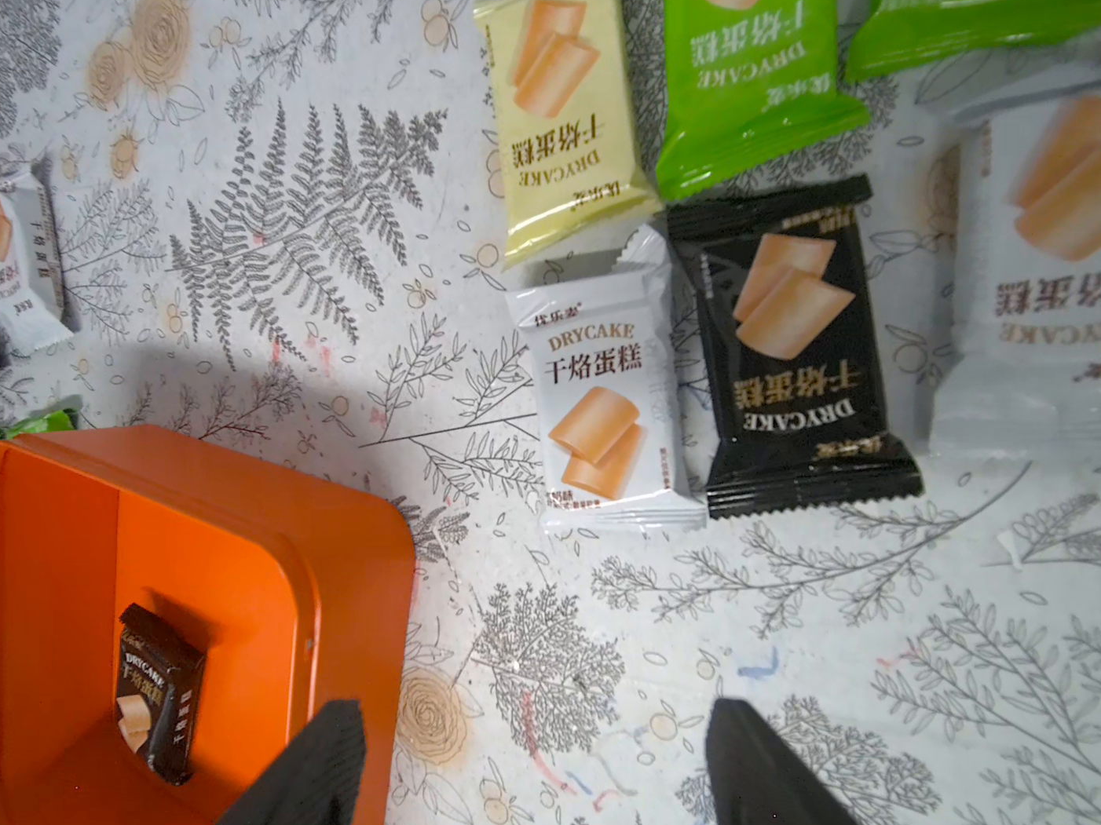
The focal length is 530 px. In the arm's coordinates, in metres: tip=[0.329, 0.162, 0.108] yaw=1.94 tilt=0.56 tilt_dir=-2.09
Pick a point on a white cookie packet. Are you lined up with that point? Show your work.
White cookie packet: pixel (597, 324)
Where the gripper would land: (639, 575)
Offset right in the image ~ -0.011 m
Offset up in the image ~ 0.078 m
Image right, in the arm's axes = (cos(yaw), sin(yaw)) = (cos(1.94), sin(1.94)) = (-0.361, 0.933)
Image up, in the arm's axes = (-sin(yaw), cos(yaw)) = (-0.933, -0.361)
Move = offset right * image right + offset up * image up = -0.011 * (-0.361, 0.933) + 0.078 * (-0.933, -0.361) = (-0.069, -0.038) m
Target = tip + move = (0.329, 0.162) + (-0.069, -0.038) = (0.260, 0.124) m
Distance to move = sqrt((-0.069)**2 + (-0.038)**2) = 0.079 m
Lined up (within 0.02 m)? 0.079 >= 0.02, so no
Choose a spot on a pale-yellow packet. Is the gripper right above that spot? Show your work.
Pale-yellow packet: pixel (554, 30)
Where the gripper would land: (639, 575)
Offset right in the image ~ -0.024 m
Offset up in the image ~ 0.163 m
Image right, in the arm's axes = (cos(yaw), sin(yaw)) = (cos(1.94), sin(1.94)) = (-0.361, 0.933)
Image up, in the arm's axes = (-sin(yaw), cos(yaw)) = (-0.933, -0.361)
Move = offset right * image right + offset up * image up = -0.024 * (-0.361, 0.933) + 0.163 * (-0.933, -0.361) = (-0.143, -0.081) m
Target = tip + move = (0.329, 0.162) + (-0.143, -0.081) = (0.186, 0.081) m
Distance to move = sqrt((-0.143)**2 + (-0.081)**2) = 0.164 m
Lined up (within 0.02 m)? 0.164 >= 0.02, so no
